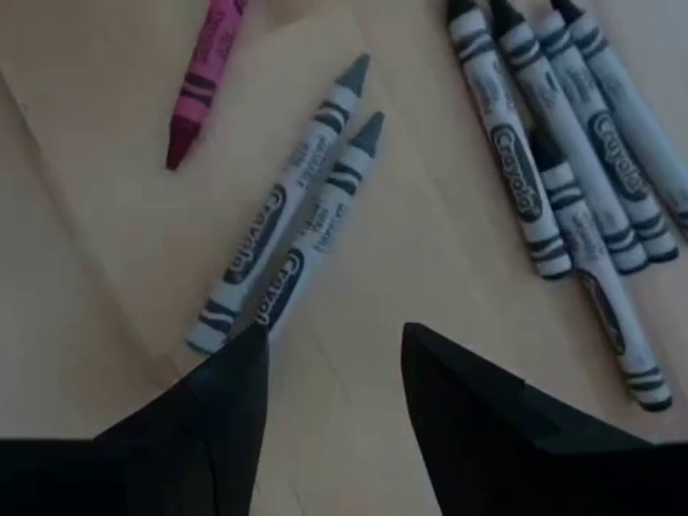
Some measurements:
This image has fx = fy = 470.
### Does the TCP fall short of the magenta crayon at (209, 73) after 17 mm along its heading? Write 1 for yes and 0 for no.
1

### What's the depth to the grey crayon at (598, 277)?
The depth is 134 mm.

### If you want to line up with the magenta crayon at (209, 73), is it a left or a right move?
Left!

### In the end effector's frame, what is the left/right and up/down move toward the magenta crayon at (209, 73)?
Move the gripper 32 mm left and 58 mm up.

